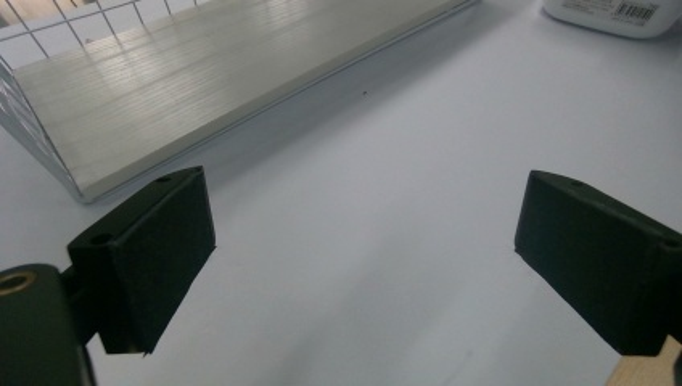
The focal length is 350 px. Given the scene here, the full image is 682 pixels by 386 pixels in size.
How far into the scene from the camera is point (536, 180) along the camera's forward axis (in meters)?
0.09

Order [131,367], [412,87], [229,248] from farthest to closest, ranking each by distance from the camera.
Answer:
[412,87], [229,248], [131,367]

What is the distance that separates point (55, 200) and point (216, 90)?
0.12 metres

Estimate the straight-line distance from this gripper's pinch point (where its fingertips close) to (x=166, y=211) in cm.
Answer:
5.9

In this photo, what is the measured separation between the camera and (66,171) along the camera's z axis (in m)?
0.20

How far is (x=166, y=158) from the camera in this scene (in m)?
0.21

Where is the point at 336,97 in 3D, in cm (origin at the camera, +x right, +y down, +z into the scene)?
(-0.3, -7.2, 26.3)

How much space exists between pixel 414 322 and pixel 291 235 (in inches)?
3.01

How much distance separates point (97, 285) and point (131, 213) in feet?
0.05

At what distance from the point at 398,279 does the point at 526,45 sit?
26.1cm

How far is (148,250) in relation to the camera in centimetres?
7.2

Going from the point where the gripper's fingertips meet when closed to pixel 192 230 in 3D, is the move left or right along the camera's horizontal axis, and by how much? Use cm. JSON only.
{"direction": "left", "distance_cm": 4.7}

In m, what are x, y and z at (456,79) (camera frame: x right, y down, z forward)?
(0.092, -0.091, 0.279)

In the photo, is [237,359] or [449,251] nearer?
[237,359]

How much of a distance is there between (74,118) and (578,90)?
363 mm

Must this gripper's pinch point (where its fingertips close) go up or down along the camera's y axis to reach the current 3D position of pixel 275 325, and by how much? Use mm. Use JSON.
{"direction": "down", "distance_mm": 59}

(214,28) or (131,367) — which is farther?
(214,28)

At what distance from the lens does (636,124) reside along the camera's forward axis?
0.25 m

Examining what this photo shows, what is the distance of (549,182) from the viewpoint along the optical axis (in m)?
0.09

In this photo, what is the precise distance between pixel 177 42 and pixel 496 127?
0.25 meters

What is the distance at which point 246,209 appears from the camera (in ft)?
0.66

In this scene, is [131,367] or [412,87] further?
[412,87]

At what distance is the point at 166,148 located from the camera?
21.1cm

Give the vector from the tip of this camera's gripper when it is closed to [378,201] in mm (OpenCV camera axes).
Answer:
(12, 3, 93)

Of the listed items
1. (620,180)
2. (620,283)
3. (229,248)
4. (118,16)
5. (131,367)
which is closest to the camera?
(620,283)

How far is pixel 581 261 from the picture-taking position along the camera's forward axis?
77 mm

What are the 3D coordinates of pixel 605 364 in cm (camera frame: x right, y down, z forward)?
(11.6, 7.5, 15.2)
